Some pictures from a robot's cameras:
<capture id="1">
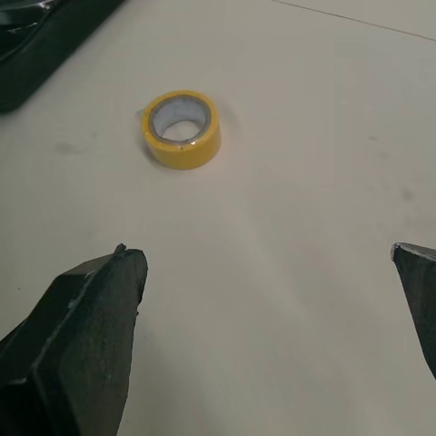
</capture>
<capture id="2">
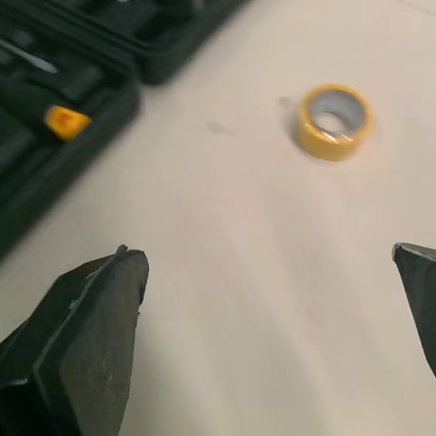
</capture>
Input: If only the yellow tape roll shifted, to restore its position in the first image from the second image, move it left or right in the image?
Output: left
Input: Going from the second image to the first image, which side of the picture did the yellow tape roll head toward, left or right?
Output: left
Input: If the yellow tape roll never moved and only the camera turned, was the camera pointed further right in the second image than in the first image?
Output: no
